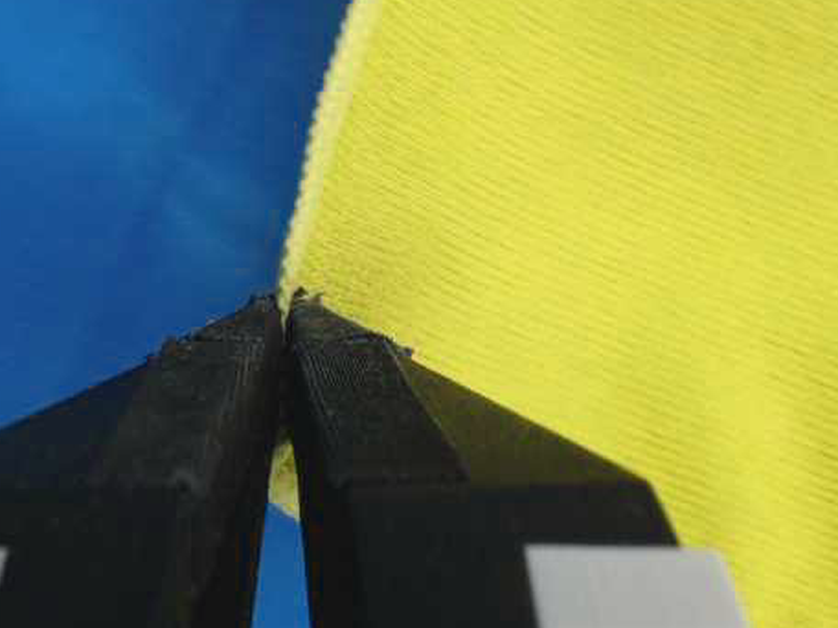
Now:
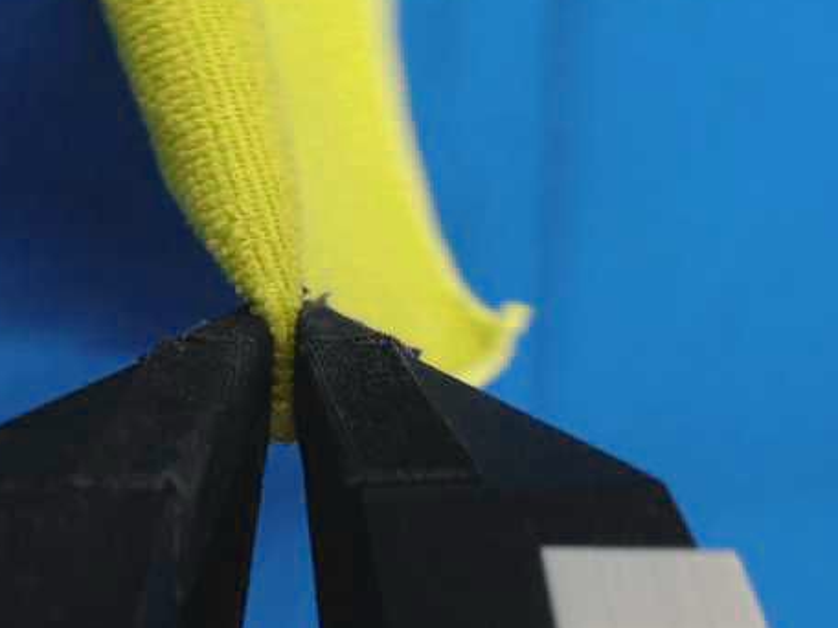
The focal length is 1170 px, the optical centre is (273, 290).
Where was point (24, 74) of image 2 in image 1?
out of view
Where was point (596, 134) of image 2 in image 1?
out of view
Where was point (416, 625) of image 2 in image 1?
on the gripper
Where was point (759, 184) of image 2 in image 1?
out of view
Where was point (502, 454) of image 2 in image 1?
on the gripper
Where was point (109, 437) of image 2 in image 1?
on the gripper
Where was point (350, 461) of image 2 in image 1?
on the gripper
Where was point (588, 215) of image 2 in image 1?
out of view
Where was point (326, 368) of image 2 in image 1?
on the gripper
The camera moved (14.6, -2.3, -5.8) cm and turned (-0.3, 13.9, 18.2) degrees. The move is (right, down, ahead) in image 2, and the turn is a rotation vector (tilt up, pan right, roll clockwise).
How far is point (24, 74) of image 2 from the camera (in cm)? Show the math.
Match in image 1: out of view, so can't triangulate
Estimated depth ~ 27.0 cm
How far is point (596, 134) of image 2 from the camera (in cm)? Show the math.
Match in image 1: out of view, so can't triangulate
Estimated depth ~ 28.6 cm
